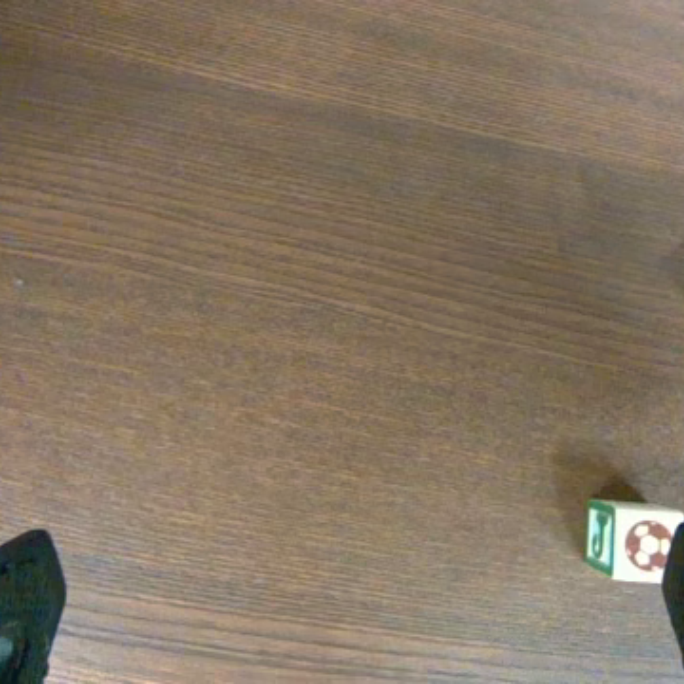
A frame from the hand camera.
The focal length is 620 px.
approach-axis distance from the jaw tips to the soccer-ball block seen at column 629, row 529: 128 millimetres
lateral gap from the jaws to the soccer-ball block seen at column 629, row 529: Right 111 millimetres
